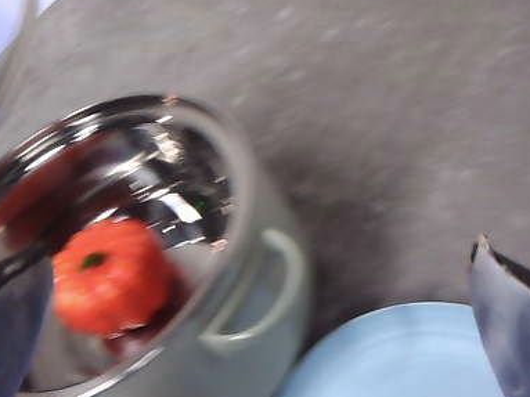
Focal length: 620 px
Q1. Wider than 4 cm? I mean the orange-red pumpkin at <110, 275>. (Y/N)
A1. Y.

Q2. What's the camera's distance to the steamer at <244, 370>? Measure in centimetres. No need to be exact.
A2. 36

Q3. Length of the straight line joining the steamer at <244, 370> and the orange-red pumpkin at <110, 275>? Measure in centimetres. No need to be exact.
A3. 11

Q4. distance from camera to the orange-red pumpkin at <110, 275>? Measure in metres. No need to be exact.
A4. 0.40

